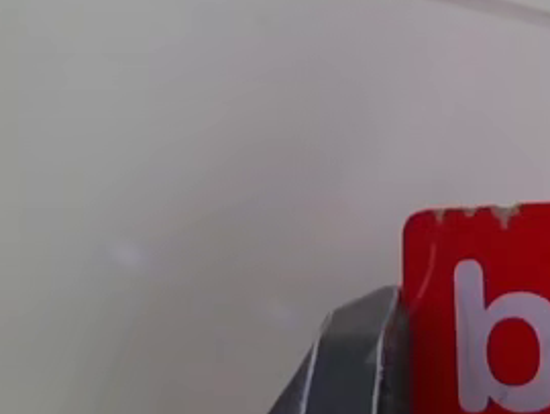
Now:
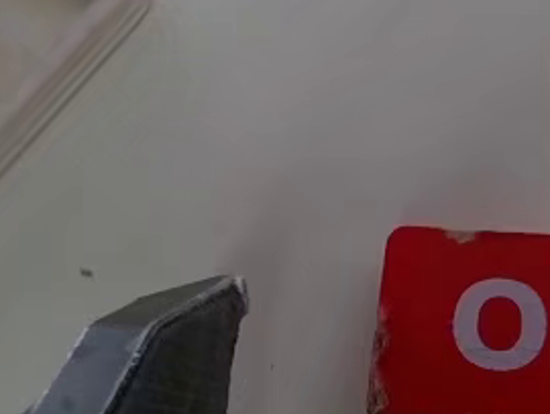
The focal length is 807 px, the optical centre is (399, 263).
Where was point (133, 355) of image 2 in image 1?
on the gripper
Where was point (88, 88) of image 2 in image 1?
out of view
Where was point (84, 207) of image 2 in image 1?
out of view
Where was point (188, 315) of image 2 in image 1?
on the gripper
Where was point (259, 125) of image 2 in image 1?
out of view
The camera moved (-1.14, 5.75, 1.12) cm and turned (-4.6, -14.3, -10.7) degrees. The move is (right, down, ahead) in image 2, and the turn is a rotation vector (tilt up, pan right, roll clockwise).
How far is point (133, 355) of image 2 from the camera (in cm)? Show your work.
In image 1: it moves with the camera, so can't triangulate
Depth by eye: about 7.3 cm
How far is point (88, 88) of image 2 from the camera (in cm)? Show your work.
In image 1: out of view, so can't triangulate
Depth by eye: about 15.3 cm
